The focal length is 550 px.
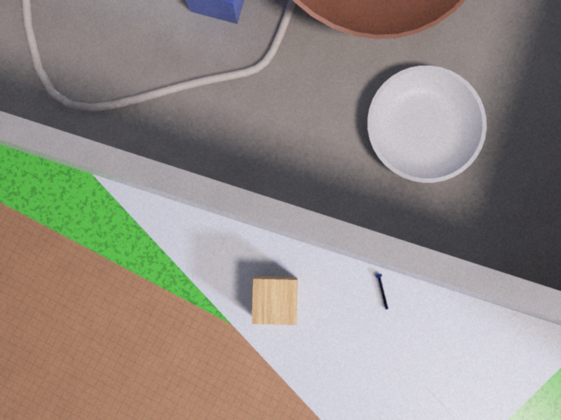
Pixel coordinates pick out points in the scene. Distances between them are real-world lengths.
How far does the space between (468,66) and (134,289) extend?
960 mm

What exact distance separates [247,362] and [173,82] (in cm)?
88.7

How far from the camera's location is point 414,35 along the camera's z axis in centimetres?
42.7

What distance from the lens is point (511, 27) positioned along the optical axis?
427 mm

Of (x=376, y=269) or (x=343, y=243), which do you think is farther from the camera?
(x=376, y=269)

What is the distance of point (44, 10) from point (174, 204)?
185 millimetres

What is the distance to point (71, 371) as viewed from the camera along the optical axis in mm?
1202

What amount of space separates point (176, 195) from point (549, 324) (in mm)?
314

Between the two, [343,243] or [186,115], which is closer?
[343,243]

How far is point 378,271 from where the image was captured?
0.42 meters

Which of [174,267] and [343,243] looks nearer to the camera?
[343,243]

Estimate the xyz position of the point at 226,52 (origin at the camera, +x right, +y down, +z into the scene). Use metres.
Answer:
(-0.042, -0.123, 0.427)

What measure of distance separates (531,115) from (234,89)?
9.05 inches

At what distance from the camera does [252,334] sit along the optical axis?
0.42 metres

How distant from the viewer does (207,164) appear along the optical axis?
422 millimetres

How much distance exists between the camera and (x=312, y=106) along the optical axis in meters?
0.42

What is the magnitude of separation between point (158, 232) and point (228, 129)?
0.10 m

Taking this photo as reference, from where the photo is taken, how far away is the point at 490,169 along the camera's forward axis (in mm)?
420

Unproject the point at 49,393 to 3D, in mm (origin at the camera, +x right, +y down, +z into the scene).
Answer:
(-506, 403, 1199)

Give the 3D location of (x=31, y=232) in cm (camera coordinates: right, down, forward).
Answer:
(-55.4, 5.1, 122.2)

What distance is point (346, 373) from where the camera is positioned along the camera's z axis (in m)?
0.41
